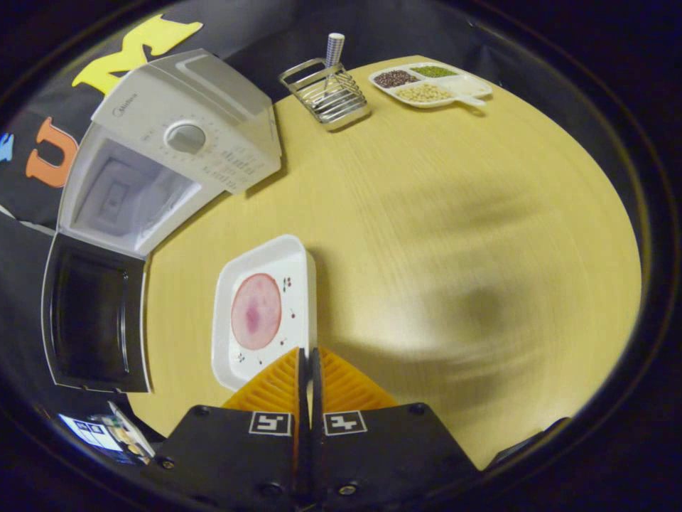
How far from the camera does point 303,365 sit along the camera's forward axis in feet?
0.400

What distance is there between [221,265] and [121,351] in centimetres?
34.5

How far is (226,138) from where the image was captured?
0.187 m

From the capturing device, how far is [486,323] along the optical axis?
143mm

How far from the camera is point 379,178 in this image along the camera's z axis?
0.218 meters

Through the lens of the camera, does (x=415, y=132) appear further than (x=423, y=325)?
Yes

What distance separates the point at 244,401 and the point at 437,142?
0.949 ft

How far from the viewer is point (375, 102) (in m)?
0.256

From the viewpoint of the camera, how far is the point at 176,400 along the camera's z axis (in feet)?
0.768

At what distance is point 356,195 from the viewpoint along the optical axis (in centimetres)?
22.3

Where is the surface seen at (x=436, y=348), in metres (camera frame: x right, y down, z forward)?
(0.077, 0.079, 0.152)

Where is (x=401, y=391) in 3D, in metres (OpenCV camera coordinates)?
(0.054, 0.121, 0.149)

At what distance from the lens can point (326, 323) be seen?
0.192 metres

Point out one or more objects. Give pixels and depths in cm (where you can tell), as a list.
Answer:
- open door (93, 313)
- microwave (178, 163): 18.9 cm
- wire utensil rack (328, 92)
- white square plate (285, 259): 20.2 cm

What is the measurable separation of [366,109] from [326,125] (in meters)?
0.061

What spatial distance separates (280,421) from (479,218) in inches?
8.09

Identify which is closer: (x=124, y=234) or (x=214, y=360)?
(x=214, y=360)

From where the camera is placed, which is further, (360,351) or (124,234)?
(124,234)
